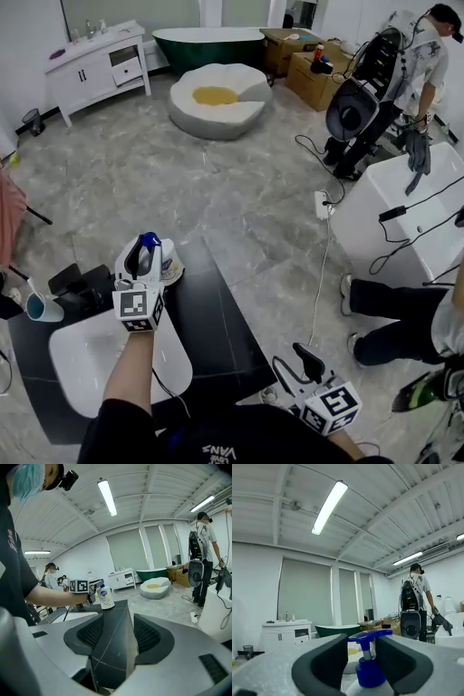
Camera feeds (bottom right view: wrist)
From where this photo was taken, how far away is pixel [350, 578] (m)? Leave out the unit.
3.66
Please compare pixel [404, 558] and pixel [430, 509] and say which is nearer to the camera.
pixel [430, 509]
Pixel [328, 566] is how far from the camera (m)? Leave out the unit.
3.36
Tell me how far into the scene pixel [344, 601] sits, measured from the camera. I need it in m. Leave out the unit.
3.19
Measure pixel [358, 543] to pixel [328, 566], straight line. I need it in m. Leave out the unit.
1.29
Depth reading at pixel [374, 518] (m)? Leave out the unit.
1.93
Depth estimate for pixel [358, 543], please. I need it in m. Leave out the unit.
2.84
